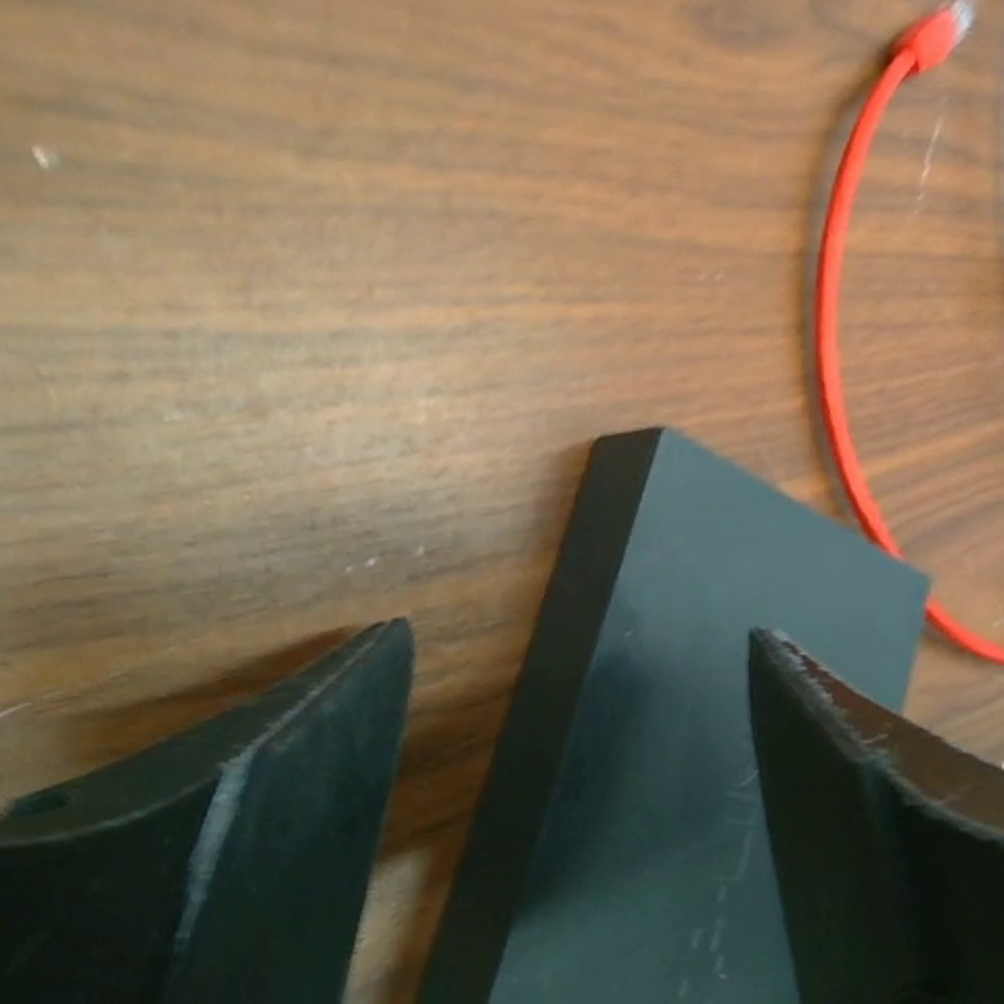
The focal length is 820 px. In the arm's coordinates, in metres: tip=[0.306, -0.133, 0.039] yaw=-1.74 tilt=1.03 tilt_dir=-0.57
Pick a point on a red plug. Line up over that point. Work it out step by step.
Red plug: pixel (931, 40)
Where the gripper would land: (503, 631)
Error right in the picture: about 0.139 m
Error up in the picture: about 0.177 m
Picture right, in the arm's axes = (cos(yaw), sin(yaw)) = (cos(-1.74), sin(-1.74)) = (-0.168, -0.986)
Picture up, in the arm's axes = (-sin(yaw), cos(yaw)) = (0.986, -0.168)
Move = error right * picture right + error up * picture up = 0.139 * (-0.168, -0.986) + 0.177 * (0.986, -0.168) = (0.151, -0.167) m
New position = tip + move = (0.306, -0.133) + (0.151, -0.167) = (0.457, -0.300) m
Distance to move = sqrt(0.151^2 + (-0.167)^2) = 0.225 m
Lined up already (within 0.02 m)? 0.225 >= 0.02, so no
